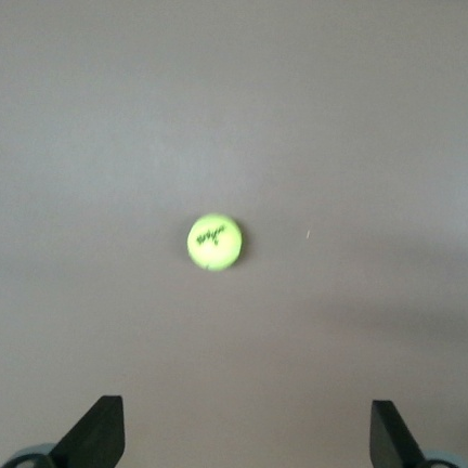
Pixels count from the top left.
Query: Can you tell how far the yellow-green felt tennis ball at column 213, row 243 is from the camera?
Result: around 51.8 cm
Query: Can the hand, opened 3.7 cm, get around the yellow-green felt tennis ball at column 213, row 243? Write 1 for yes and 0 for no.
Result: 0
